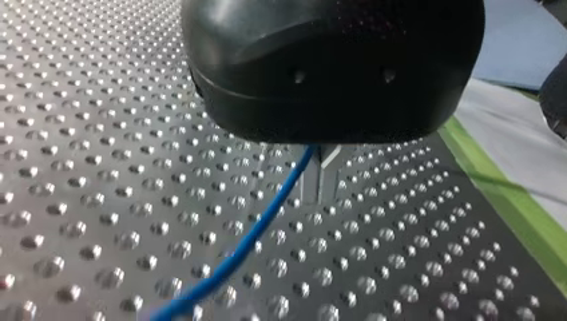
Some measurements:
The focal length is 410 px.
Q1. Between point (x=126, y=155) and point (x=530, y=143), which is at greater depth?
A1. point (x=530, y=143)

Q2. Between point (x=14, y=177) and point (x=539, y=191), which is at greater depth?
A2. point (x=539, y=191)

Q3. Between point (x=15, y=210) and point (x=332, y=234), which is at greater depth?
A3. point (x=332, y=234)

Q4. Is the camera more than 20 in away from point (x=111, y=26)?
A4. nope

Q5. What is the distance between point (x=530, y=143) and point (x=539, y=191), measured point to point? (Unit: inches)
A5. 7.0 in

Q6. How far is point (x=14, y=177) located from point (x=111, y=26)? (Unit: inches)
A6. 9.9 in

